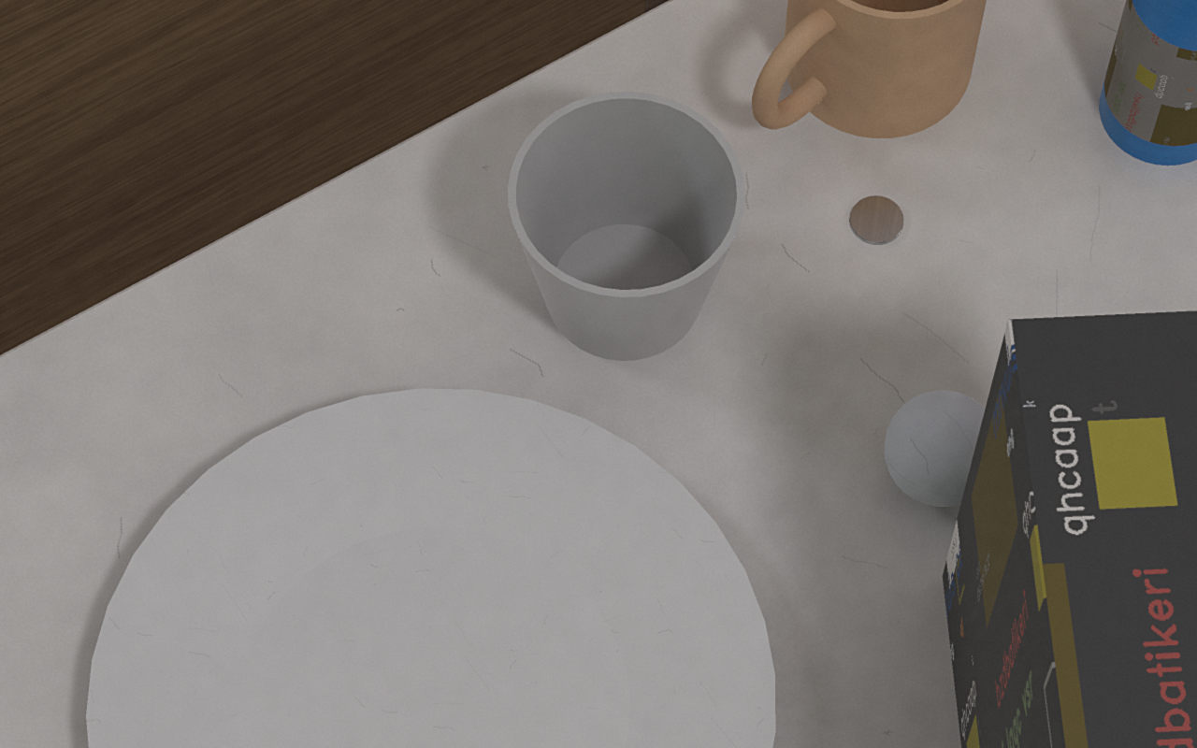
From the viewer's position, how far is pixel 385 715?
1128mm

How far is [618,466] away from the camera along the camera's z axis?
1.162 meters

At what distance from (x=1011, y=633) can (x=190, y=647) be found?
1.012ft

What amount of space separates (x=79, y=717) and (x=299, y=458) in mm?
124

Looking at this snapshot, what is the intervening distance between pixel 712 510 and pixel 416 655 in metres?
0.123

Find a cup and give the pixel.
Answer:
[626, 219]

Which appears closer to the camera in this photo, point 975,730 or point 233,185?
point 975,730

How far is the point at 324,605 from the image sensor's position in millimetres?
1147

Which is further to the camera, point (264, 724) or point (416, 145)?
point (416, 145)

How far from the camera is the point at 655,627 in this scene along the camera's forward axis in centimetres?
113.8

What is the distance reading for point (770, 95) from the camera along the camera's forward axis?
1184mm

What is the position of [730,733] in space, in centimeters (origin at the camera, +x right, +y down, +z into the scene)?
(4.7, 12.7, 111.6)

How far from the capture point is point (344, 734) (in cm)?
112.4

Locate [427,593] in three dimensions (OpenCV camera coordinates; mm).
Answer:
(-62, 80, 1149)

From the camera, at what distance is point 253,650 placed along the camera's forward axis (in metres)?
1.139

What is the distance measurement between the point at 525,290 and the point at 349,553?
0.128 meters

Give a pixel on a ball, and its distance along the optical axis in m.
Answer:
[933, 446], 1.136 m

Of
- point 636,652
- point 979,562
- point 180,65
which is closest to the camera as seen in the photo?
point 979,562

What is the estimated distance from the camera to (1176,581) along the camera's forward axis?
36.86 inches
